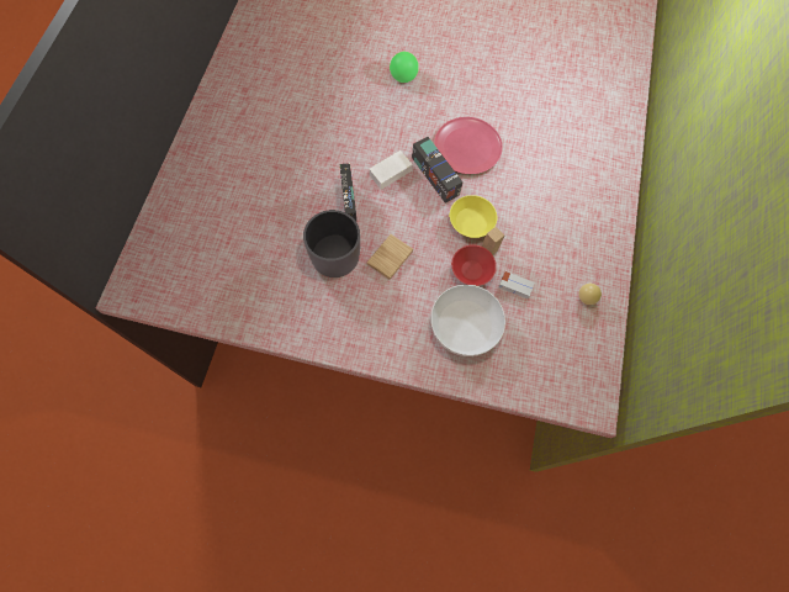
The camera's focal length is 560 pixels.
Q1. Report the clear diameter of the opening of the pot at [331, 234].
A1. 9.9 centimetres.

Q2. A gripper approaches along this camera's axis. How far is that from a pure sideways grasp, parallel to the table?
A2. 69 degrees.

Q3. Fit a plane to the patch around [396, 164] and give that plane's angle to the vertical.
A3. 89 degrees.

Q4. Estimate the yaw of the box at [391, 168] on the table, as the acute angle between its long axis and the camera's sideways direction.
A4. 36 degrees.

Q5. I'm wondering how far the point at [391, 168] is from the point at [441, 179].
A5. 11.6 centimetres.

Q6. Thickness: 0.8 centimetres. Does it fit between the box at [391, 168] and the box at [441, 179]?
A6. Yes.

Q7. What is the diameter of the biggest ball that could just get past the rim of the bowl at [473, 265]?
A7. 8.5 centimetres.

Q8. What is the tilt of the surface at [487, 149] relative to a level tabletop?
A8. 3 degrees.

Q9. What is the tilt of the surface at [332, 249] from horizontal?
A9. 0 degrees.

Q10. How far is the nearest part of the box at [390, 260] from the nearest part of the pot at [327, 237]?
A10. 1.8 centimetres.

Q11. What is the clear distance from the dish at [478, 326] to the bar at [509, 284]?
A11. 4.1 centimetres.

